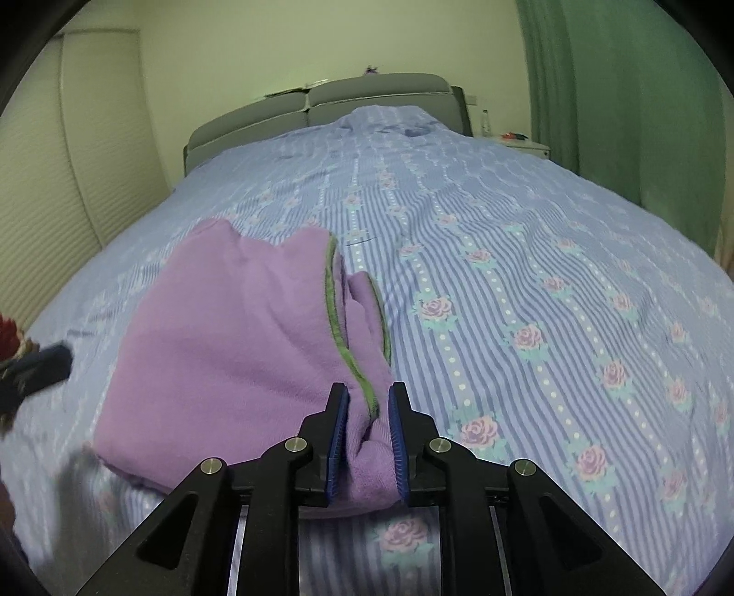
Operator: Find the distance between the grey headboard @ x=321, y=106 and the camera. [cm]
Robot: The camera is 131 cm from the grey headboard @ x=321, y=106.
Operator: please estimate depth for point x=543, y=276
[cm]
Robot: Somewhere near 19 cm.
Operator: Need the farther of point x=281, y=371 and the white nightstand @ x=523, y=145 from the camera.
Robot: That's the white nightstand @ x=523, y=145.
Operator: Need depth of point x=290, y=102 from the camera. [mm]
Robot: Somewhere near 1322 mm.
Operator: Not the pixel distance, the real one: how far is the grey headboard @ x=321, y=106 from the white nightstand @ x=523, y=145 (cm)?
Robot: Roughly 132 cm.
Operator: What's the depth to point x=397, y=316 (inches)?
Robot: Approximately 7 in.
